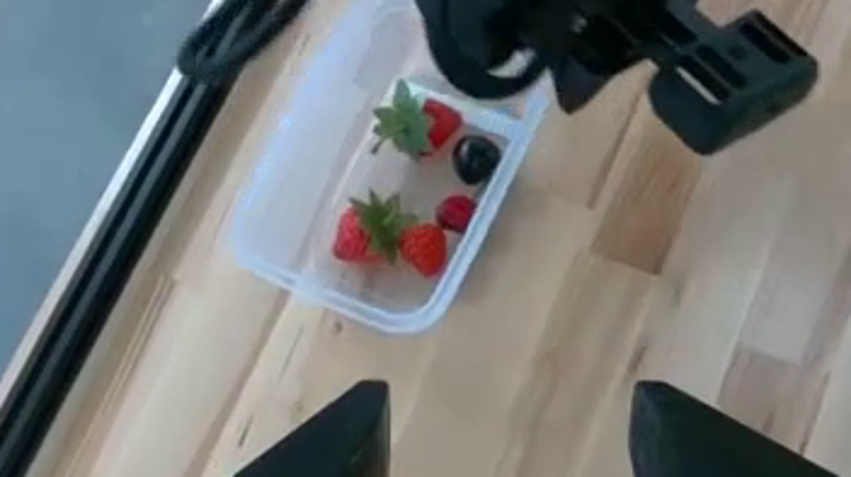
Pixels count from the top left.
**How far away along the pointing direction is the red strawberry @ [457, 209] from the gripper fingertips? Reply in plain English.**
Projected onto the approach axis, the distance from the fingertips to the red strawberry @ [457, 209] comes to 0.307 m.

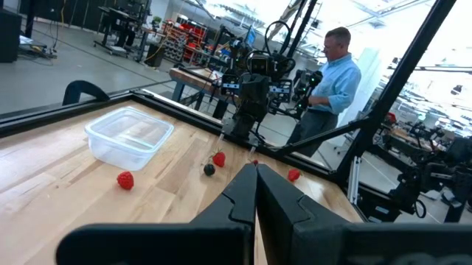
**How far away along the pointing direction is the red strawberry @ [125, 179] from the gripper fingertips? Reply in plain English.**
Projected onto the approach axis, the distance from the fingertips to the red strawberry @ [125, 179] comes to 0.223 m.

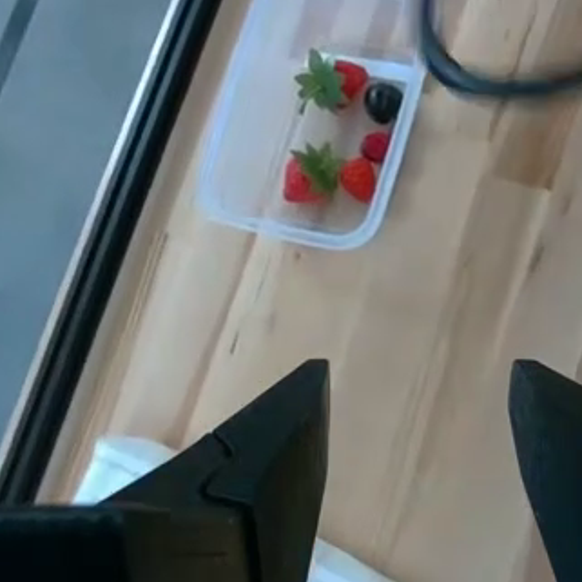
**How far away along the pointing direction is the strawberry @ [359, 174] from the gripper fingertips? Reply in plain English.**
Projected onto the approach axis, the distance from the fingertips to the strawberry @ [359, 174] comes to 0.290 m.

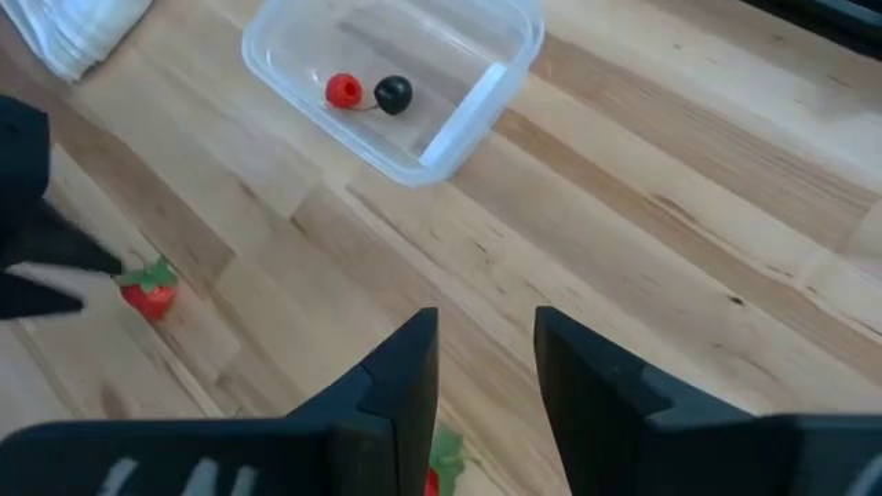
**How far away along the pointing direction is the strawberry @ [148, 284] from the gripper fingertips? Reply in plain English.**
Projected onto the approach axis, the distance from the fingertips to the strawberry @ [148, 284] comes to 0.210 m.

